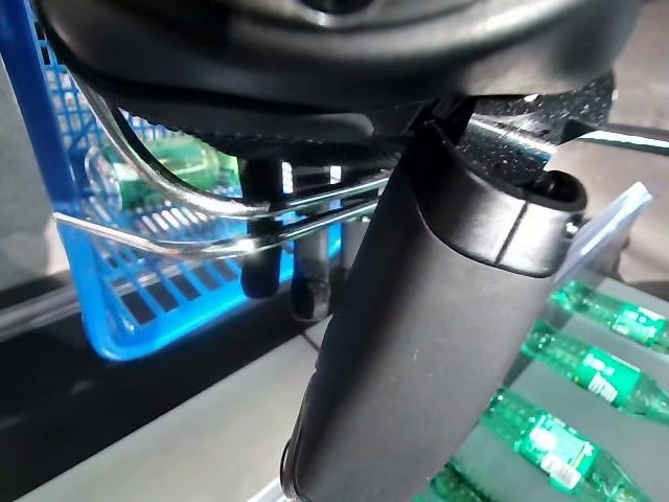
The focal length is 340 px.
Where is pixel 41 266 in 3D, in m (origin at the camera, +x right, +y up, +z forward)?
(-0.451, -0.024, 0.505)

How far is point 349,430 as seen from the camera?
7.8cm

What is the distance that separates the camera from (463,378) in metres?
0.071

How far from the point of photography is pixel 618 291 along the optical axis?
2.893 ft

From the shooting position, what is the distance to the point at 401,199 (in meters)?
0.066

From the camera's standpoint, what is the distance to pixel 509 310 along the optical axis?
0.065 meters

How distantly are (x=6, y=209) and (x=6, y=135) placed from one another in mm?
99

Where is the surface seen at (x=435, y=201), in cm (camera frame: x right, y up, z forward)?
(1.6, 0.9, 6.1)

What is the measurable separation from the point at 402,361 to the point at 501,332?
0.066ft

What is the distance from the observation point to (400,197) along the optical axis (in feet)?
0.218

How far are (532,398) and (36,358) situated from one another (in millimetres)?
820

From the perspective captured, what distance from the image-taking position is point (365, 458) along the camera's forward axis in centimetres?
8.0

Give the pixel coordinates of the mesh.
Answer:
(168, 168)

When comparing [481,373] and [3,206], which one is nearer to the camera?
[481,373]

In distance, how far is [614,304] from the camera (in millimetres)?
566

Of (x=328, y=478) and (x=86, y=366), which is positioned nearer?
(x=328, y=478)

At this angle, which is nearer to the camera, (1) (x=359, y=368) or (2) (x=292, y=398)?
(1) (x=359, y=368)

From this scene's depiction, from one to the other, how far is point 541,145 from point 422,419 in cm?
6.1
